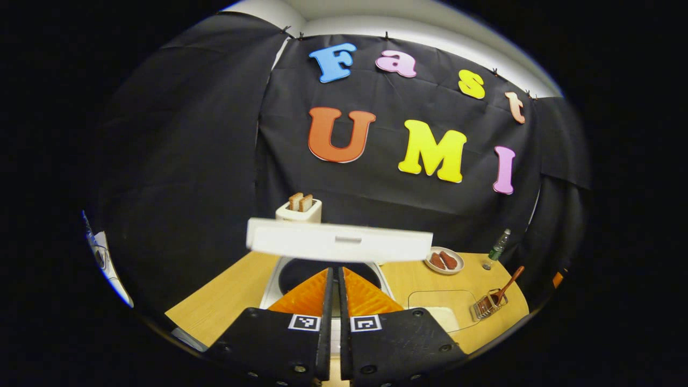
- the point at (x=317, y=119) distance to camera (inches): 29.6
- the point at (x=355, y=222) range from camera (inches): 33.5
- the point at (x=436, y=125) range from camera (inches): 27.4
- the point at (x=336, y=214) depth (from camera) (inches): 33.6
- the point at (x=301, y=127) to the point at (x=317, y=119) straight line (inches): 3.6
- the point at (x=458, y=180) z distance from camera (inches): 28.7
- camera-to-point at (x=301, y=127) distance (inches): 29.8
